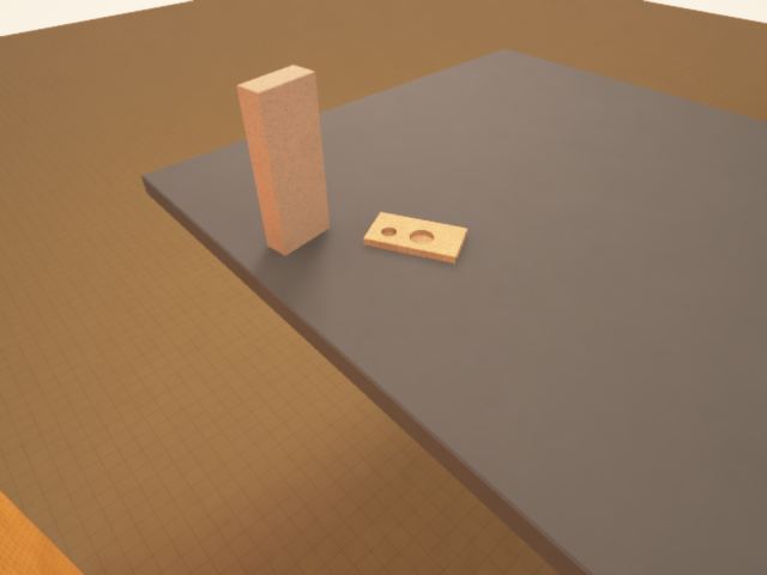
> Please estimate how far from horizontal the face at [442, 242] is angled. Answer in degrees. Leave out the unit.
0
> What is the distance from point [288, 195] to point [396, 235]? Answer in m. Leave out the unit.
0.123
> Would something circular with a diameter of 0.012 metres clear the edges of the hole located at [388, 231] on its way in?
yes
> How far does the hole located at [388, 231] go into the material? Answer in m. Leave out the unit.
0.007
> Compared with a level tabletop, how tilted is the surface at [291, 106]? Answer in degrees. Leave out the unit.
90
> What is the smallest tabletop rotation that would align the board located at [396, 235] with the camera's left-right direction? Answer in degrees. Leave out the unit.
20
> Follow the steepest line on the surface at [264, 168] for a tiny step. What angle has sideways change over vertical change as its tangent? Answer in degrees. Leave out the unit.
1
